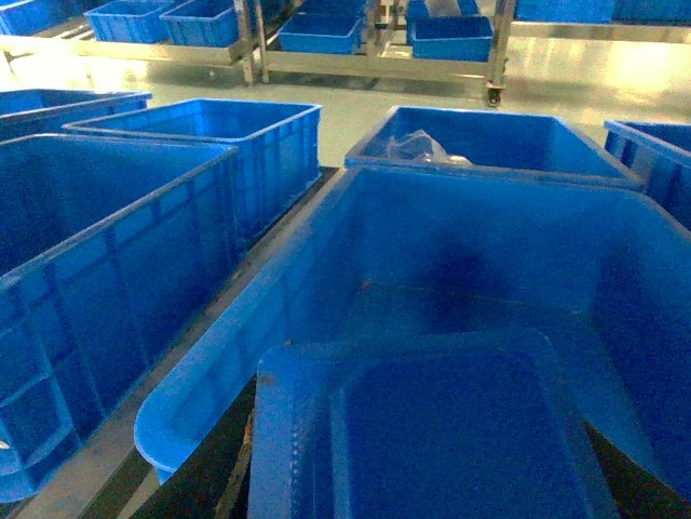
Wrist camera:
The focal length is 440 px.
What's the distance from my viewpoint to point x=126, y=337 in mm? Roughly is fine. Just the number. 394
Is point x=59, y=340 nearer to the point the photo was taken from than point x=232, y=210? Yes
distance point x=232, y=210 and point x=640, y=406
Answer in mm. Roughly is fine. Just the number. 513
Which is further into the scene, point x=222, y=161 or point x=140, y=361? point x=222, y=161
